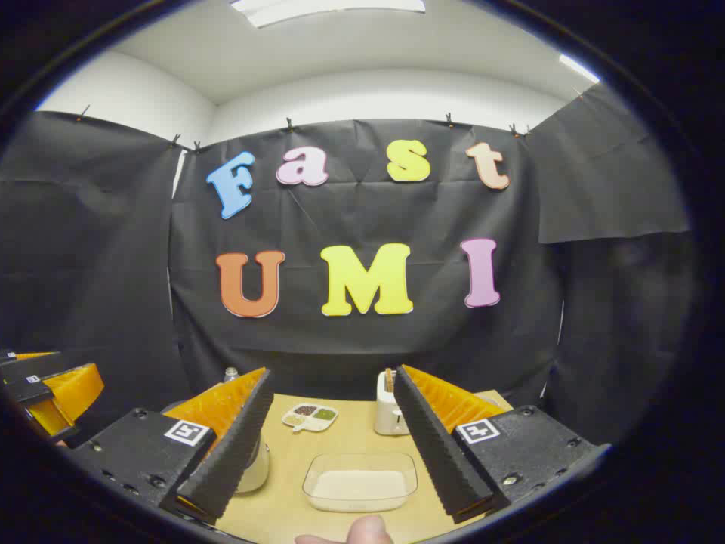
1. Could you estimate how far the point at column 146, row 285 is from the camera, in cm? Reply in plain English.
From the lens, the point at column 146, row 285 is about 70.2 centimetres away.
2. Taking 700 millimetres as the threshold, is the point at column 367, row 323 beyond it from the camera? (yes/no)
Yes.
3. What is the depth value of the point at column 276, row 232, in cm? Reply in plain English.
From the viewpoint of this photo, the point at column 276, row 232 is 97.8 centimetres away.
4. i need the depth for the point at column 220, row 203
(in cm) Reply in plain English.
The range from the camera to the point at column 220, row 203 is 96.4 centimetres.
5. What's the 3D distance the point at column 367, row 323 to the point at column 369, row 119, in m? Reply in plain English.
The 3D distance between the point at column 367, row 323 and the point at column 369, row 119 comes to 1.106 metres.
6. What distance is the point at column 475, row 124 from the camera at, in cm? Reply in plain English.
In camera coordinates, the point at column 475, row 124 has a depth of 101.9 centimetres.
